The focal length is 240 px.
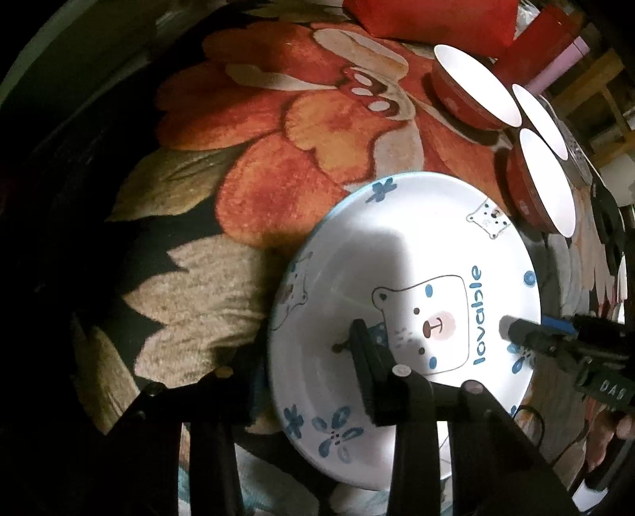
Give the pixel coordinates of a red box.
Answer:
(432, 20)

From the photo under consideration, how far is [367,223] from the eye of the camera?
12.2 centimetres

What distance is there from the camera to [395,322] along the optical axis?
0.436ft

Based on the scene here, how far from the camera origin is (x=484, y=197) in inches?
4.81

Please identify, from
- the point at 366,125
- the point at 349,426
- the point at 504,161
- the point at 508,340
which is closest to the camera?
the point at 349,426

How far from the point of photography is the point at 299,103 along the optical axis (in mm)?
157

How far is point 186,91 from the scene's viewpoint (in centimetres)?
14.4

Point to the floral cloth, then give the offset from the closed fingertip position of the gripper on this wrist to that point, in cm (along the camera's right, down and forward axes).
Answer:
(277, 158), offset (-2.5, -10.3, 1.6)

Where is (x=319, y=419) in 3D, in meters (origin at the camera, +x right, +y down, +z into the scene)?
(0.001, 0.076, 0.103)

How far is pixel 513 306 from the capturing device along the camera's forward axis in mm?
130

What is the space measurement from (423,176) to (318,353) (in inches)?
4.18

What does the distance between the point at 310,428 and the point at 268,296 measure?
7.3 centimetres

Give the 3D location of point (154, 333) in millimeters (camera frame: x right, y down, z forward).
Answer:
(-96, 41, 118)

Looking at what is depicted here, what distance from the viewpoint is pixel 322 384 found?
0.11 m

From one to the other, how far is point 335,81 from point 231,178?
127 mm

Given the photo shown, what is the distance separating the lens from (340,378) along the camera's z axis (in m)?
0.12

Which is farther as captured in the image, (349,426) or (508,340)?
(508,340)

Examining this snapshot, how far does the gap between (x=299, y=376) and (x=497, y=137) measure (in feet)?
1.00

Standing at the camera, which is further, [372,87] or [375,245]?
[372,87]
